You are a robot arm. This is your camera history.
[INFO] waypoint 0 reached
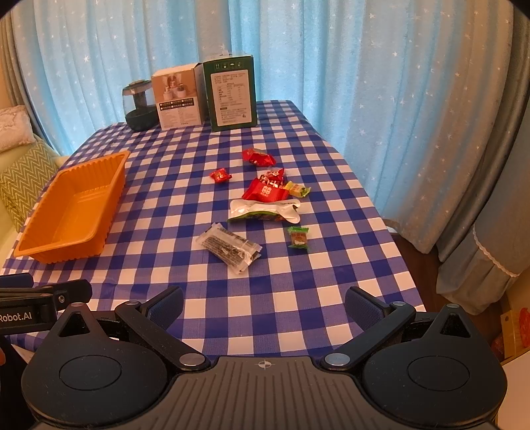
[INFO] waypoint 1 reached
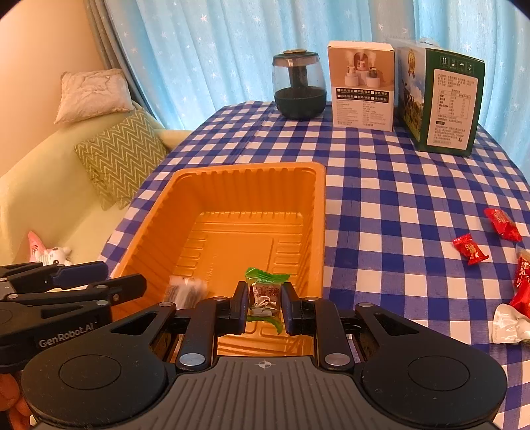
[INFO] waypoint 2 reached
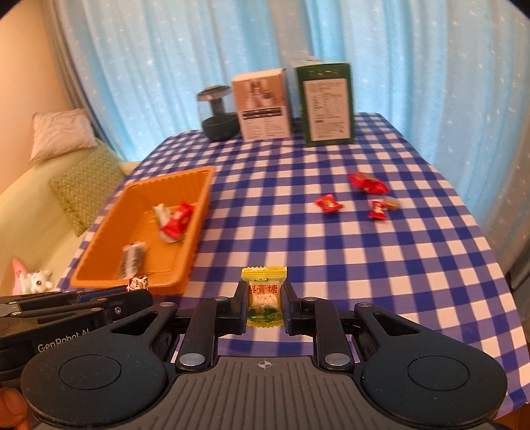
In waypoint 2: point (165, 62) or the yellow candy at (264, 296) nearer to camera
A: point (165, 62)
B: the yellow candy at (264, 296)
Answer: B
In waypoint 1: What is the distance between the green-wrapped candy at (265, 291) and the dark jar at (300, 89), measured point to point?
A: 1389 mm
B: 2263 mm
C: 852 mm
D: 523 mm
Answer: D
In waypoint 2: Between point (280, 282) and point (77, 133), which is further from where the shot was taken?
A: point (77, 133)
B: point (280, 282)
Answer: A
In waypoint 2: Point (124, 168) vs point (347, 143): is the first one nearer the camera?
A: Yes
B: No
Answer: B
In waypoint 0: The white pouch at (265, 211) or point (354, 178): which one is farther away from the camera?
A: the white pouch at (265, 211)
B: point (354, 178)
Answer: B
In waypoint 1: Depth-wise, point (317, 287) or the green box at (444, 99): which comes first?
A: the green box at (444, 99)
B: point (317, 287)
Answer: B
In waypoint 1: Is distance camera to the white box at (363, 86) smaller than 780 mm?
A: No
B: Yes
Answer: B
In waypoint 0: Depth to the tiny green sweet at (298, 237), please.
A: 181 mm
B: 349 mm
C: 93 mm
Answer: B
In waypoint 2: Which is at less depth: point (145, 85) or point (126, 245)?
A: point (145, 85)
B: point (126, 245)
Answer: B
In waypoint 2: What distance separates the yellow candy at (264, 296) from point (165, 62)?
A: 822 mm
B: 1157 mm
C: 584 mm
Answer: B
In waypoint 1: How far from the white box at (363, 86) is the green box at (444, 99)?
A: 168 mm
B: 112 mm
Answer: A
